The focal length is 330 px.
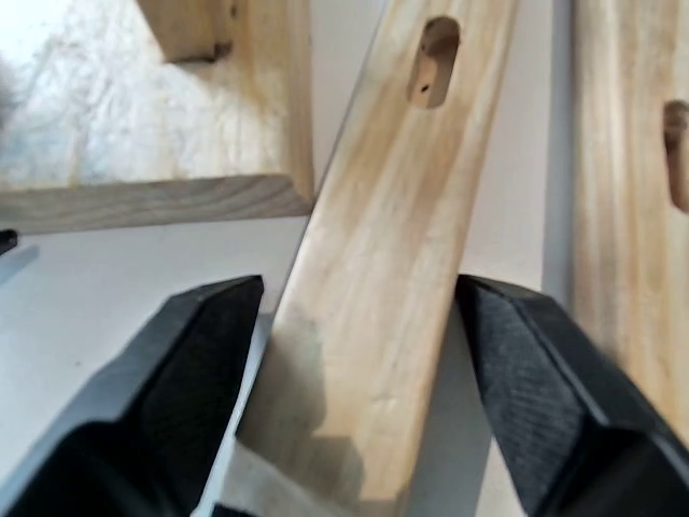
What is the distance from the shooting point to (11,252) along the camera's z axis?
0.112m

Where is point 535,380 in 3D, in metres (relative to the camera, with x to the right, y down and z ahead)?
(0.034, 0.019, 0.060)

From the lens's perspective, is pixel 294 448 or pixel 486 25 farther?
pixel 486 25

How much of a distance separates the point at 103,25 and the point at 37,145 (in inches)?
1.63

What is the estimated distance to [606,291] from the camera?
0.086 m

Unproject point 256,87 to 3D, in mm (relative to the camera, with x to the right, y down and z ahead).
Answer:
(-25, -50, 88)

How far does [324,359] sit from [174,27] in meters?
0.090

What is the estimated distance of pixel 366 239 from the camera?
0.282 feet

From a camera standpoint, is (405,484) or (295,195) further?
(295,195)

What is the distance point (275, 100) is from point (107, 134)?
0.045m

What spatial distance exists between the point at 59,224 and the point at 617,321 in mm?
165

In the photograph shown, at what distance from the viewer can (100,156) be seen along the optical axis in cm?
8.4

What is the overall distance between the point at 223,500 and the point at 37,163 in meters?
0.096

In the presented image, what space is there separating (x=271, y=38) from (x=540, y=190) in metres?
0.095

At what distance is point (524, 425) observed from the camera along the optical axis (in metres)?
0.063

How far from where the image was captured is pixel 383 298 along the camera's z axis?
8.2cm

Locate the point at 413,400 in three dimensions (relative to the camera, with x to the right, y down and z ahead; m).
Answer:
(0.015, 0.028, 0.074)

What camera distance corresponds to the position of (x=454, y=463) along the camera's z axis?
89mm

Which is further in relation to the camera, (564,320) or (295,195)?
(295,195)

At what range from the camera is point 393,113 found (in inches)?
3.64

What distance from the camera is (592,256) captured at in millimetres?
91
